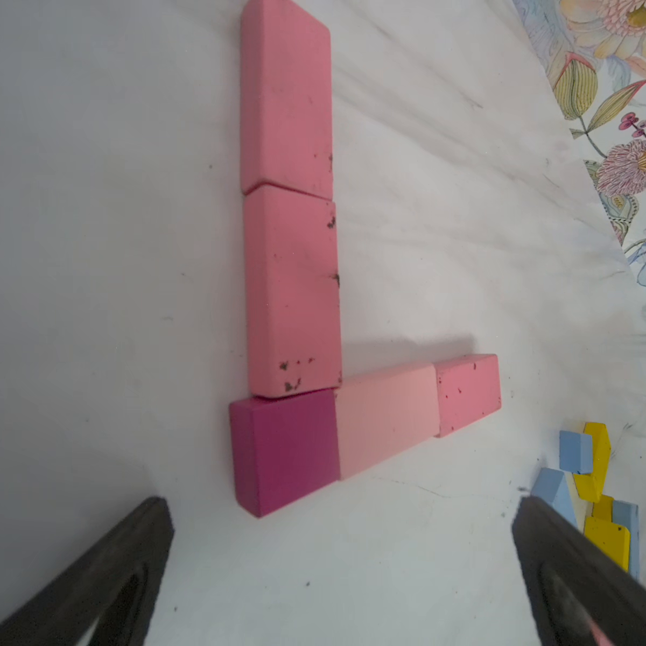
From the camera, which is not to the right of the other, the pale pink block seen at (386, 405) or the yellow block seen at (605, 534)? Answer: The pale pink block.
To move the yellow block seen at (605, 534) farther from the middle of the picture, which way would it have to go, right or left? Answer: Right.
